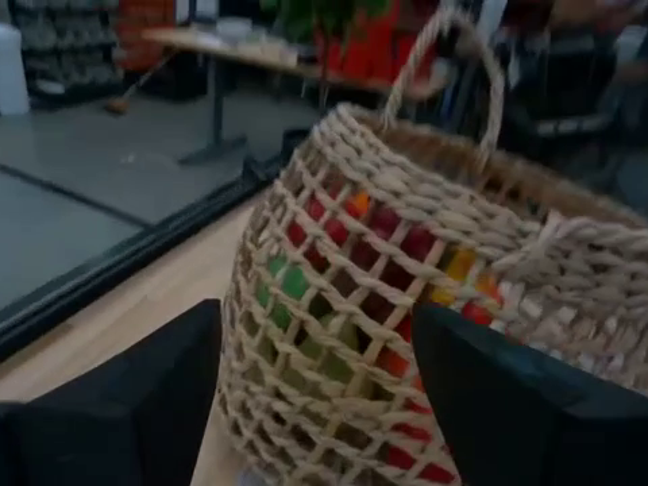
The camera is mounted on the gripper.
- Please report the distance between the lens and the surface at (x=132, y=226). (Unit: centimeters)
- That's 224 cm.
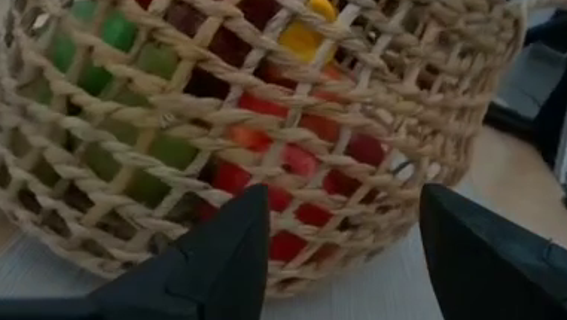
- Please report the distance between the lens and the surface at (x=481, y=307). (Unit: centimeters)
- That's 8 cm.
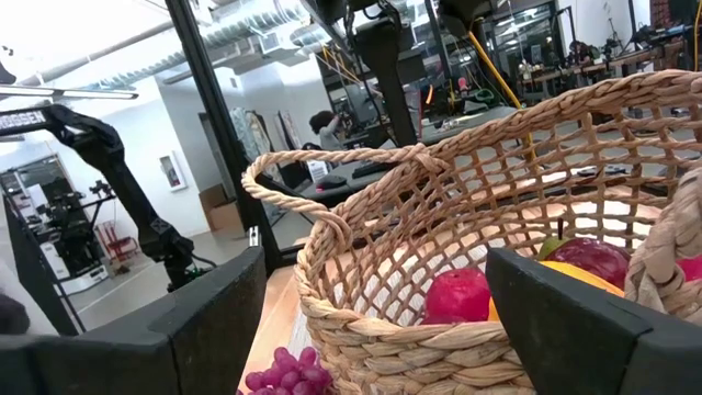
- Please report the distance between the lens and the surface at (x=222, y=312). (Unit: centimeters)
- That's 7 cm.
